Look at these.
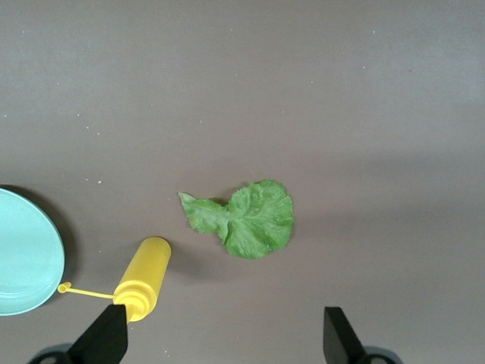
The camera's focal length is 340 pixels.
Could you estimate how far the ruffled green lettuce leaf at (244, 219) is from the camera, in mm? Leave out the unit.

485

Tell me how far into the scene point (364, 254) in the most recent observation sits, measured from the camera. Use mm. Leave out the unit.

513

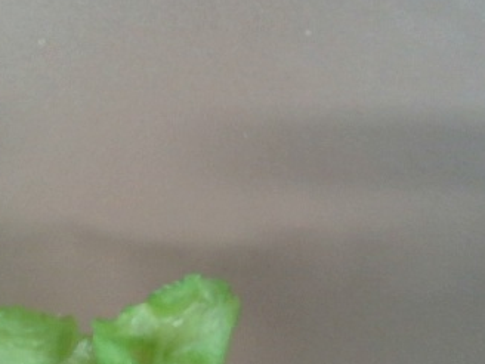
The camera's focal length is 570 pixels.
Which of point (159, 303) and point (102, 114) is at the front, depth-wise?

point (159, 303)

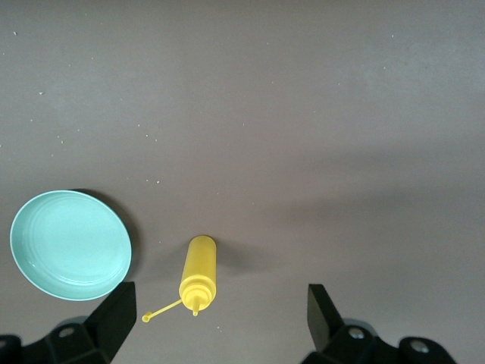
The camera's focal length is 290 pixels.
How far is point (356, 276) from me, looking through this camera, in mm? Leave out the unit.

524

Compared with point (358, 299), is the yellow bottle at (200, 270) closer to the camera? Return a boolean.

true

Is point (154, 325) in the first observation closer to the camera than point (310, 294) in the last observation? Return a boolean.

false

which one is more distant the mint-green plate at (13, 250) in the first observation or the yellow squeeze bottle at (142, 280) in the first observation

mint-green plate

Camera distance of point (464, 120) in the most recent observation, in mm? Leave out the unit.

463

